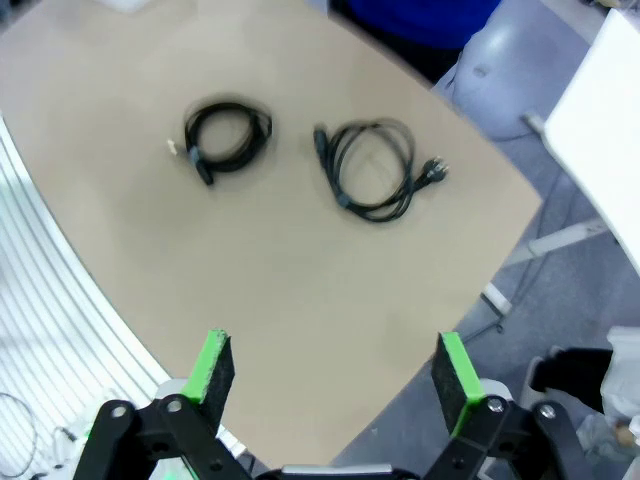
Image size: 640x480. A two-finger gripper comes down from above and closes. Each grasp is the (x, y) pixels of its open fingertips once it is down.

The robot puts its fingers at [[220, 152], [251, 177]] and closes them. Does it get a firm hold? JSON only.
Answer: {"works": true}

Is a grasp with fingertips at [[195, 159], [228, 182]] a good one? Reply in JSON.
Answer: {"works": false, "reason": "finger_hits_object"}

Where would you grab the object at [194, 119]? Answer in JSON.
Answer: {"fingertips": [[239, 130], [277, 122]]}

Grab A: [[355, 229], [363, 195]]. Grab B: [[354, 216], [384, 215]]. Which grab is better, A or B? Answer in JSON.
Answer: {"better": "A", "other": "too_narrow"}

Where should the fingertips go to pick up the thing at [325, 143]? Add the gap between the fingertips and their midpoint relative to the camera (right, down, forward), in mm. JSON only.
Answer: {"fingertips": [[395, 176], [425, 196]], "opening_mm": 53, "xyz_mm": [130, -88, 512]}

